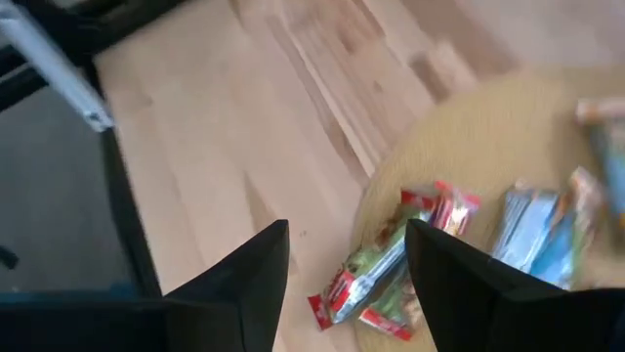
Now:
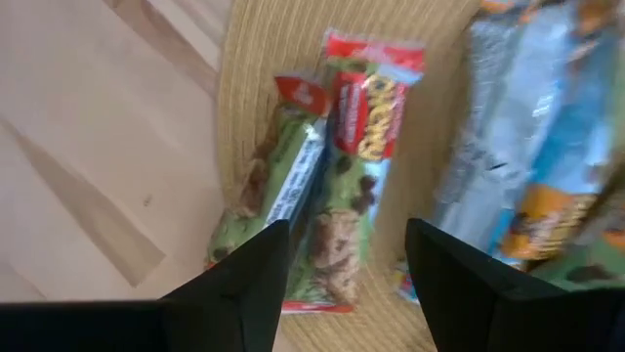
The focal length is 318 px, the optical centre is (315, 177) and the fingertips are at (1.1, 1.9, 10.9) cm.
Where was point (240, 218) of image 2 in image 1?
[371, 251]
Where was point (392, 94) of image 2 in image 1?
[463, 212]
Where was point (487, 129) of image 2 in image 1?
[510, 241]
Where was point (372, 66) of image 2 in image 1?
[455, 196]
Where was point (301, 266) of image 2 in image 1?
[391, 291]
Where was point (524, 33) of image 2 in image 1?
[532, 203]
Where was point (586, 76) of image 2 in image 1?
[560, 230]
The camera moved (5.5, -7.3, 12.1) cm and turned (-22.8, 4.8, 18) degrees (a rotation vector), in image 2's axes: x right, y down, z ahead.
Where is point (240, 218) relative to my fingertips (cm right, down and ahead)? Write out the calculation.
In image 1: (371, 251)
Lens distortion: small
Corrected for the turn = (371, 251) rotated by (22.8, -4.8, -18) degrees = (344, 108)
Shift in y = 108 - 218 = -110 px
Pixels from centre = 108 - 177 = -69 px
Depth = (focal length * move down - pixels from centre * move ahead) / shift = (318 * (-7.3) - (-69) * 12.1) / (-110) = (-2321.4 - (-834.9)) / (-110) = -1486.5 / (-110) = 13.5 cm
Right of the camera = (x - centre x) * depth / focal length = (240 - 315) * 13.5 / 318 = -3.2 cm
Down from the camera = (y - centre y) * depth / focal length = (218 - 177) * 13.5 / 318 = 1.7 cm
Offset = (right, down, depth) - fingertips = (-3.2, 1.7, 13.5) - (1.1, 1.9, 10.9) = (-4.3, -0.2, 2.6) cm
If I closed now, would that point be between the fingertips? no
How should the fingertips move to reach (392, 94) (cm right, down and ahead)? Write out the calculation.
In image 1: (463, 212)
Lens distortion: small
Corrected for the turn = (463, 212) rotated by (22.8, -4.8, -18) degrees = (423, 40)
Shift in y = 40 - 94 = -54 px
Pixels from centre = 40 - 177 = -137 px
Depth = (focal length * move down - pixels from centre * move ahead) / shift = (318 * (-7.3) - (-137) * 12.1) / (-54) = (-2321.4 - (-1657.7)) / (-54) = -663.7 / (-54) = 12.3 cm
Right of the camera = (x - centre x) * depth / focal length = (392 - 315) * 12.3 / 318 = 3.0 cm
Down from the camera = (y - centre y) * depth / focal length = (94 - 177) * 12.3 / 318 = -3.2 cm
Offset = (right, down, depth) - fingertips = (3.0, -3.2, 12.3) - (1.1, 1.9, 10.9) = (1.9, -5.1, 1.4) cm
If I closed now, would that point be between the fingertips? no
